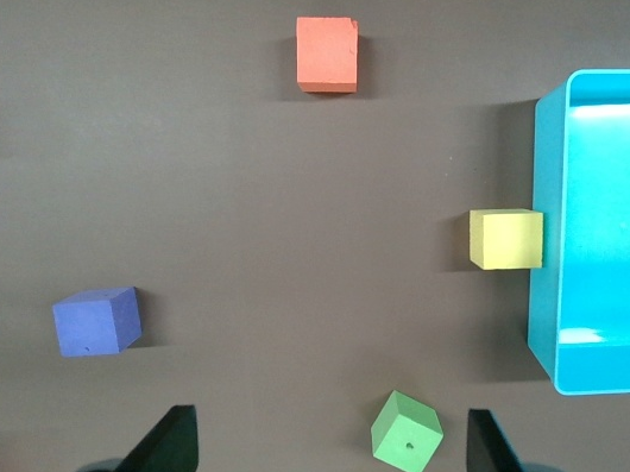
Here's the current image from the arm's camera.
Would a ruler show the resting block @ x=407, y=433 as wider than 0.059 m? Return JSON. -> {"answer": true}
